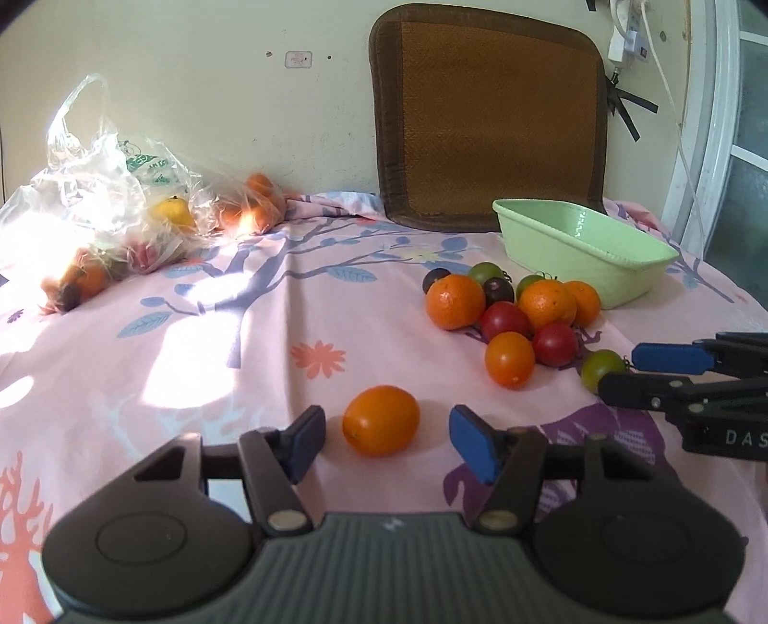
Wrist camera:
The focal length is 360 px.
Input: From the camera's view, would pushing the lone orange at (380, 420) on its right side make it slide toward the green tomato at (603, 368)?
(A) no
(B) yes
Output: (A) no
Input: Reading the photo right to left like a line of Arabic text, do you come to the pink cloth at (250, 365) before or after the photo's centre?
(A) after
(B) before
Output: (A) after
